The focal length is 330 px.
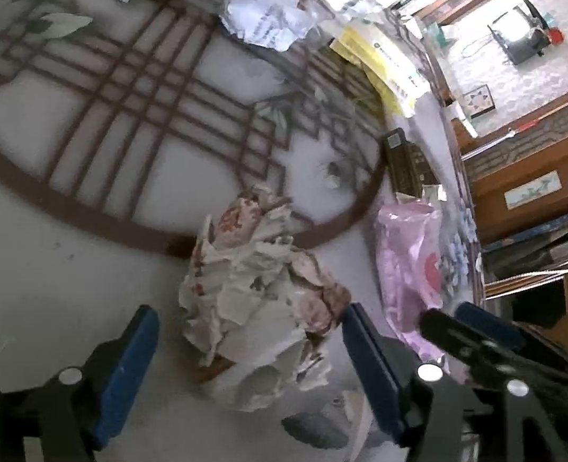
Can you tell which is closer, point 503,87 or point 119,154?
point 119,154

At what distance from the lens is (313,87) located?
25.9cm

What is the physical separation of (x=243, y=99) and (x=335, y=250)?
11.6 centimetres

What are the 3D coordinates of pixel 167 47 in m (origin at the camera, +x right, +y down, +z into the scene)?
(-0.072, -0.118, 0.176)

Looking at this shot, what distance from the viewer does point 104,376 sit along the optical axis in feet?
0.234

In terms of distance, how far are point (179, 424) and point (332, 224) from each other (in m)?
0.153

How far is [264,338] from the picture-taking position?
98 millimetres

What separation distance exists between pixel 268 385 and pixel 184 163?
0.115m

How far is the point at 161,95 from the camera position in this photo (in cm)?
16.3

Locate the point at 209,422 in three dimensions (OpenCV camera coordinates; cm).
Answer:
(-3.2, 8.7, 12.7)

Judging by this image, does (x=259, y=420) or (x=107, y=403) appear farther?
(x=259, y=420)

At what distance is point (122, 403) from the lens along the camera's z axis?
71 mm

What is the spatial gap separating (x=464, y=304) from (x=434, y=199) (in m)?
0.105

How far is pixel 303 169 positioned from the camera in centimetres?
21.6

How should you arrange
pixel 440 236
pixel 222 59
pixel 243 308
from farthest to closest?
1. pixel 440 236
2. pixel 222 59
3. pixel 243 308

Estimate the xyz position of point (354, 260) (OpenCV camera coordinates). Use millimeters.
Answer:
(48, 20, 220)

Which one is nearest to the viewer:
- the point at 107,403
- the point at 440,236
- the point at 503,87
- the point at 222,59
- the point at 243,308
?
the point at 107,403

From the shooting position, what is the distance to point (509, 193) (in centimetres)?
204.4

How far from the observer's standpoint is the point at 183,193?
155 mm

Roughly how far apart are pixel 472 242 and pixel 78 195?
0.445 m

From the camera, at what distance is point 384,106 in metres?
0.341

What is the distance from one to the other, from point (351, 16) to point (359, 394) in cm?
47.2

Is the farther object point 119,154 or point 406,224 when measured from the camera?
point 406,224
